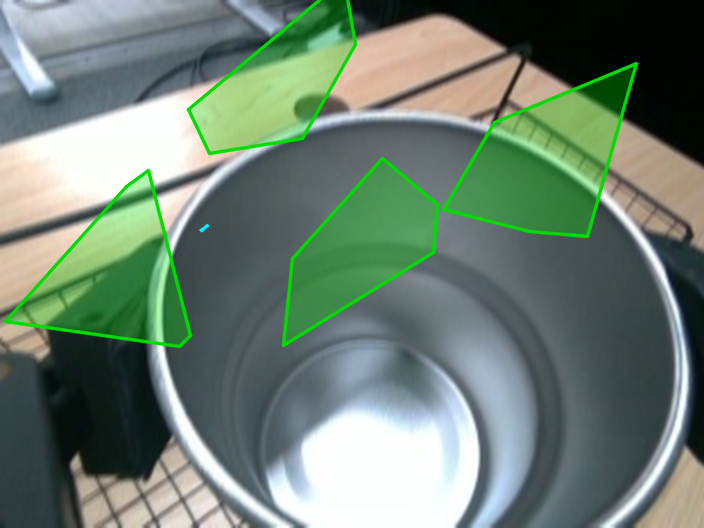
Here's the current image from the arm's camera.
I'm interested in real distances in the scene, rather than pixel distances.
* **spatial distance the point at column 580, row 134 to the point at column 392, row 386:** 41.3 cm
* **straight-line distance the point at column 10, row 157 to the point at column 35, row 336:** 15.3 cm
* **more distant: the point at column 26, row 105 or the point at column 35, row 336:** the point at column 26, row 105
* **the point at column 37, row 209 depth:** 33.0 cm
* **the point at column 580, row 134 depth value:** 44.3 cm
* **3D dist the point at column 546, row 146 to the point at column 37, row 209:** 39.6 cm
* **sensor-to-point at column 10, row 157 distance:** 35.6 cm
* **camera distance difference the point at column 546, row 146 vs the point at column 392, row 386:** 31.1 cm
